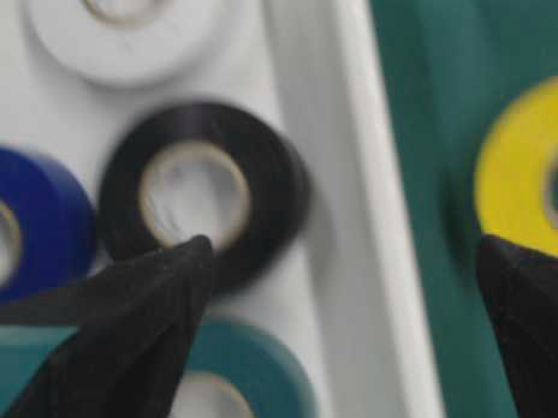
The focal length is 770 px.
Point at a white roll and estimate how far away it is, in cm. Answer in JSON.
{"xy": [125, 12], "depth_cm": 26.8}
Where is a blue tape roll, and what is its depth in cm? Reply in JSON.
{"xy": [51, 208], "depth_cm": 26.5}
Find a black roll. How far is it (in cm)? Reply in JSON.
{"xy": [269, 163], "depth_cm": 25.1}
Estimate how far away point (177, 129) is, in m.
0.257
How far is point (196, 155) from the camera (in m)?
0.273
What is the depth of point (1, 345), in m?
0.097
